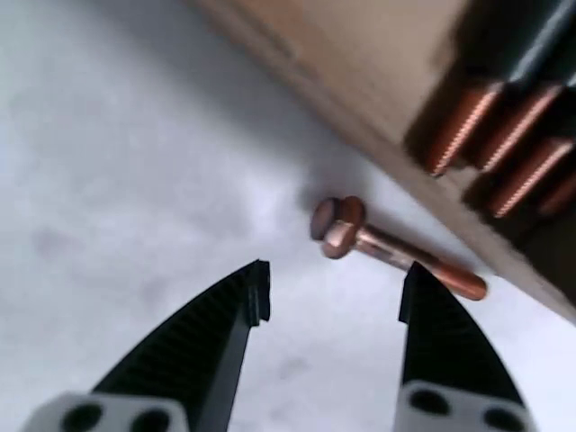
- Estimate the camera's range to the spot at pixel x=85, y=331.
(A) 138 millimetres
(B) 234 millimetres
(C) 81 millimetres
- (A) 138 millimetres
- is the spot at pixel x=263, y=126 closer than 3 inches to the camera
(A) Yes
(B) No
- (B) No
